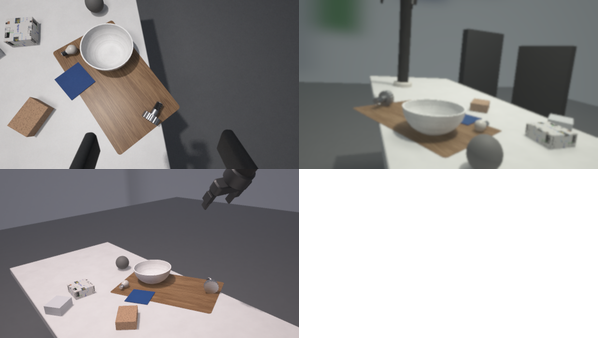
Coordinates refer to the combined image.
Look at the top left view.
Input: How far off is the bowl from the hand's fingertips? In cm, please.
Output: ~40.1 cm
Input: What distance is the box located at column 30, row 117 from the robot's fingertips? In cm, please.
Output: ~39.5 cm
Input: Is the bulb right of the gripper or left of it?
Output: Left
